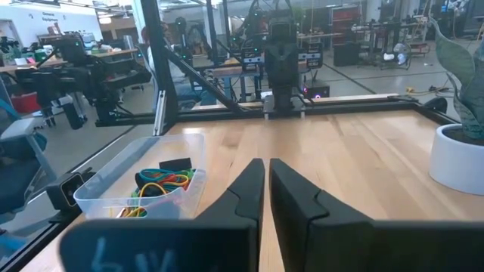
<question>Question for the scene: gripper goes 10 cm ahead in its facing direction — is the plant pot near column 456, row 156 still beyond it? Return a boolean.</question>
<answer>True</answer>
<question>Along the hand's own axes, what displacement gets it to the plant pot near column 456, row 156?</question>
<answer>Right by 29.7 cm, down by 9.4 cm, forward by 22.1 cm</answer>
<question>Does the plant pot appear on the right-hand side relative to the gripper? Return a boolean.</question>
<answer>True</answer>
